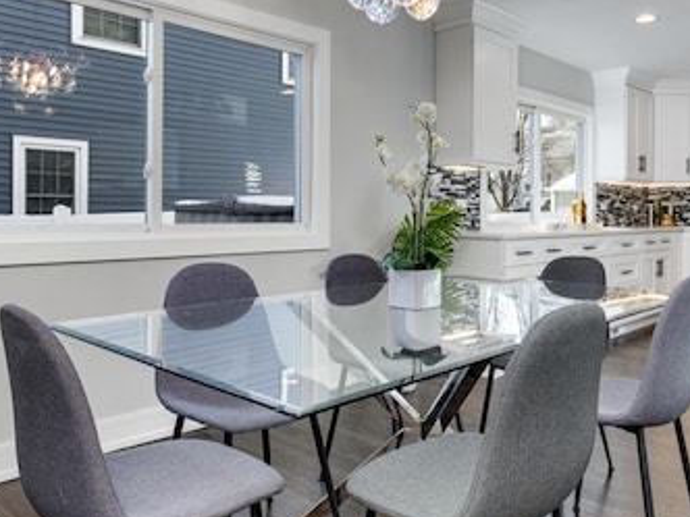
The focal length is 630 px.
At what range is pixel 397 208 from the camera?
4.17 m

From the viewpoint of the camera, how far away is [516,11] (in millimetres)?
4259

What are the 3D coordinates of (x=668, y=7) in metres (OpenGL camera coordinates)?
(2.24, 1.75, -4.05)

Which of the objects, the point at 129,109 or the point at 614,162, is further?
the point at 614,162

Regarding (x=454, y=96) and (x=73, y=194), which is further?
(x=454, y=96)

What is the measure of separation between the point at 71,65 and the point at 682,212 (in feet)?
20.4

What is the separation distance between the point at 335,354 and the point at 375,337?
0.23 meters

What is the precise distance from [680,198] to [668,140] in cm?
77

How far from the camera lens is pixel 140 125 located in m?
3.24

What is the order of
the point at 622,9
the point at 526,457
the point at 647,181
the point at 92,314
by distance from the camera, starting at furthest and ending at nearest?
the point at 647,181
the point at 622,9
the point at 92,314
the point at 526,457

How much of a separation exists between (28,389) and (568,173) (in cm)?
558

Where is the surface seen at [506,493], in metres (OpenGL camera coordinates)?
(0.31, -0.44, -1.18)

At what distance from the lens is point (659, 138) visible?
20.6ft

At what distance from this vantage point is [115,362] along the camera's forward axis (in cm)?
310

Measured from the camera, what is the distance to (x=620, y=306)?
2259mm

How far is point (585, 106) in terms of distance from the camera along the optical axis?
5.90 metres

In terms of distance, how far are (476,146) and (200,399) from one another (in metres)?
2.76

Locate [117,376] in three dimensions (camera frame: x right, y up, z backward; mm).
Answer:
(-1038, -542, -3122)

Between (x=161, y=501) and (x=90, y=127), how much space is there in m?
2.20

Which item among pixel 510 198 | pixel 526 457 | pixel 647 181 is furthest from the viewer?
pixel 647 181

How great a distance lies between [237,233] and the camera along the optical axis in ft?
11.7

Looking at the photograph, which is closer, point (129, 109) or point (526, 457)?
point (526, 457)

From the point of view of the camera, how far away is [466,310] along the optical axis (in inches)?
89.3
